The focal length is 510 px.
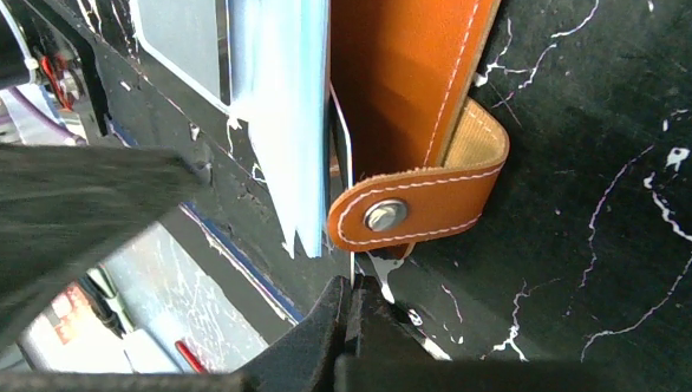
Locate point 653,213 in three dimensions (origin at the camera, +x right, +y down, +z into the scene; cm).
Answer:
(6.1, 0.3, 9.7)

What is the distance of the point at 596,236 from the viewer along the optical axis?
109 millimetres

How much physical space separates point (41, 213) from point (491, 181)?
85mm

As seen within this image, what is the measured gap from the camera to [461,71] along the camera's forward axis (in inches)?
4.52

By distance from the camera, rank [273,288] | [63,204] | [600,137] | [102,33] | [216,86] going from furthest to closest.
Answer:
[102,33]
[273,288]
[216,86]
[600,137]
[63,204]

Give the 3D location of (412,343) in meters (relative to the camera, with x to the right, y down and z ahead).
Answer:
(0.012, 0.027, 0.092)

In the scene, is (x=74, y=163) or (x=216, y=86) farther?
(x=216, y=86)

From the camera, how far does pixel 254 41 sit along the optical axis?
0.526 ft

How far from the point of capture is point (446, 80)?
0.386 ft

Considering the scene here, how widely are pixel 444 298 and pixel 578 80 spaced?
0.272 ft

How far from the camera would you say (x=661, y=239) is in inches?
3.86

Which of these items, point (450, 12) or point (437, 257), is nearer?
point (450, 12)

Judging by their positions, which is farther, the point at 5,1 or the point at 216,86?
the point at 5,1

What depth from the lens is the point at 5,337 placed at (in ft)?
0.297

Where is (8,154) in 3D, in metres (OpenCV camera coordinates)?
(-0.047, -0.006, 0.074)

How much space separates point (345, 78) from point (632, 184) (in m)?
0.079

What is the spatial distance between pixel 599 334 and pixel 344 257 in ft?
0.333

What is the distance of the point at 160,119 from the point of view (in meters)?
0.288

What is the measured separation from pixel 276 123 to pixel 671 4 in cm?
9.9

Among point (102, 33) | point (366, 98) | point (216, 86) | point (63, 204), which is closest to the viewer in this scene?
point (63, 204)

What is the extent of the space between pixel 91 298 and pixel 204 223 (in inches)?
19.10

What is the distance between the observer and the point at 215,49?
18.6 cm

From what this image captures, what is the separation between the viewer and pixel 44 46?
0.368m
